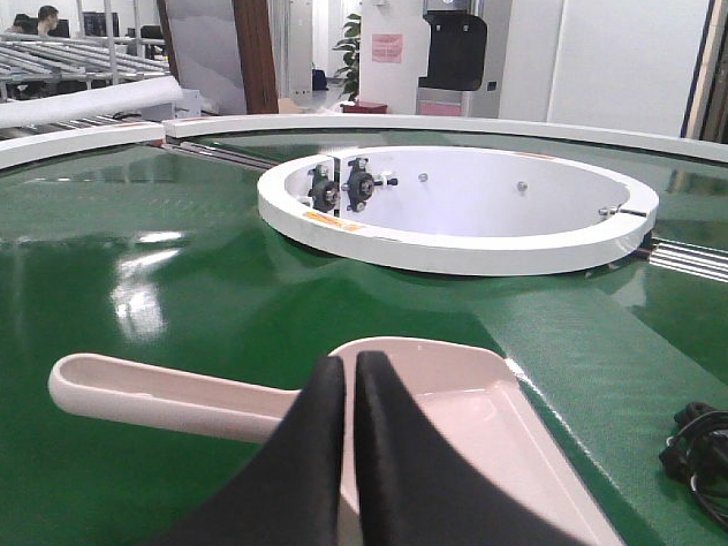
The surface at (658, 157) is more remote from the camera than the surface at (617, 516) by 1.048 meters.
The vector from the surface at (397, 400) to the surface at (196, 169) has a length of 1.052 meters.
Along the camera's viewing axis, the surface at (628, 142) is 1.487 meters out.
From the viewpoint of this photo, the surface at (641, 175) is 1.184 meters away.
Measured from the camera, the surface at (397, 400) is 0.096 meters away.
